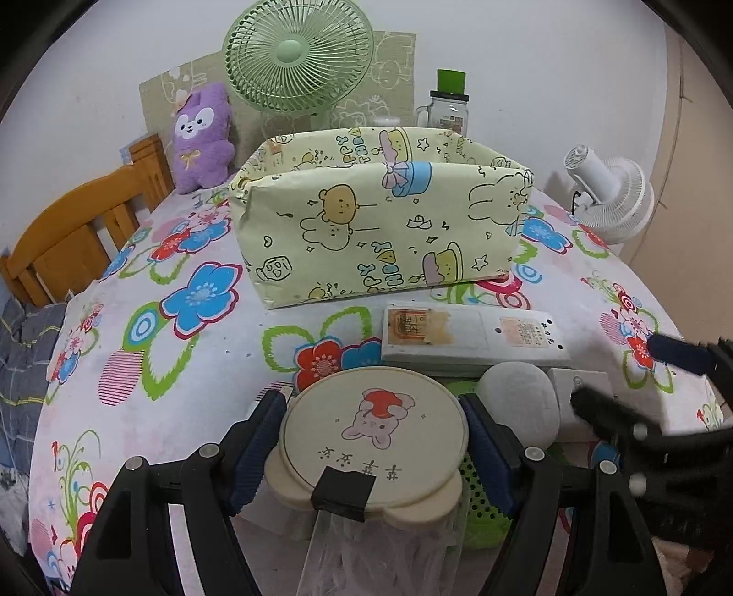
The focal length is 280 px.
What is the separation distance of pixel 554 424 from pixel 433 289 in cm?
13.6

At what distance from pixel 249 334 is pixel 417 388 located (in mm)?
129

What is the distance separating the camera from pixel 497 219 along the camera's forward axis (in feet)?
0.562

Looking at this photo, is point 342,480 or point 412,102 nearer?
point 342,480

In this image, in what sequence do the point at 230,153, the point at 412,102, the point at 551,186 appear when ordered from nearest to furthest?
1. the point at 230,153
2. the point at 412,102
3. the point at 551,186

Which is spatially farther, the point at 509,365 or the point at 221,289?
the point at 221,289

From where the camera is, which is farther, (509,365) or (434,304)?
(434,304)

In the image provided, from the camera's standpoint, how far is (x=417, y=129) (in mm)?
245

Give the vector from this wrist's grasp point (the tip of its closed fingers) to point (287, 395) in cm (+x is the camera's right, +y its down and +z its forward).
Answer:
(-4.7, 0.9, 2.4)

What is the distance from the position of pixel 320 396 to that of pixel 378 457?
0.122 ft

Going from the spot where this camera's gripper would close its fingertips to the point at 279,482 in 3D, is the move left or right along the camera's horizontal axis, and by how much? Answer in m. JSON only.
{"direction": "left", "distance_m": 0.031}

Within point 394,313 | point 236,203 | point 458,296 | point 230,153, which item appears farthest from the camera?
point 230,153

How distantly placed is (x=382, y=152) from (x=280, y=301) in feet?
0.621

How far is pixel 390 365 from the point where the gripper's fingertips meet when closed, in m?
0.027

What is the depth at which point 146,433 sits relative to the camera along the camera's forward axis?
132mm

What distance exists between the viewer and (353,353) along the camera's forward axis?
17.6cm

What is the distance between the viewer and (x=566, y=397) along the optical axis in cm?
12.3

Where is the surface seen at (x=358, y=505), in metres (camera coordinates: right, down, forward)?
(-0.003, 0.058, 0.075)

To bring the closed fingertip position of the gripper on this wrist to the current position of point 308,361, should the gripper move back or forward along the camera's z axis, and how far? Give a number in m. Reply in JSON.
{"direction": "forward", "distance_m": 0.042}

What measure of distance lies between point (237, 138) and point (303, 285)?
1.676 feet

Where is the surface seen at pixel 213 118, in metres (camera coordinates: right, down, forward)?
(-0.285, -0.370, 0.356)

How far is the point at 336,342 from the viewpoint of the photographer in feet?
0.598

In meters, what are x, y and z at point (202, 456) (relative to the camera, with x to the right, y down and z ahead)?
(-0.050, 0.040, 0.066)

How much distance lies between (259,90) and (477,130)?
20.14 inches

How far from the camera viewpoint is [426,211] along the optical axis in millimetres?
158

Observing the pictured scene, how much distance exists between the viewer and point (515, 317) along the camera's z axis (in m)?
0.167

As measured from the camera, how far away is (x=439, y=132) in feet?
0.817
